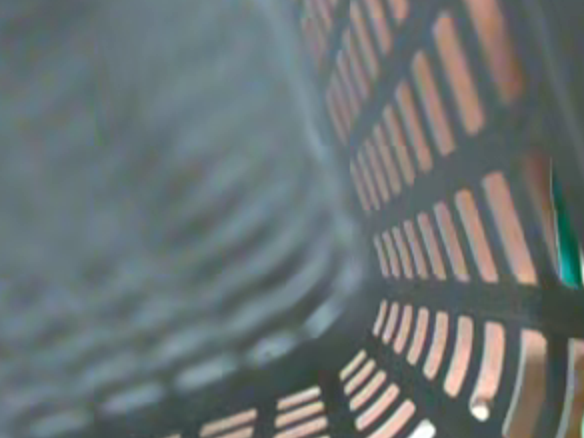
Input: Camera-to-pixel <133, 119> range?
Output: 12.8 inches
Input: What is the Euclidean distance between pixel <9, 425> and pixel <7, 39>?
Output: 7.3 inches
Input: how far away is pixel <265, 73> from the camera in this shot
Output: 12.7 inches
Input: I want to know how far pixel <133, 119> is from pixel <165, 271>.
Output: 3.0 inches
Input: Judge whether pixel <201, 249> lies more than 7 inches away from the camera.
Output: yep
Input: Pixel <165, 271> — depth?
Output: 12.7 inches
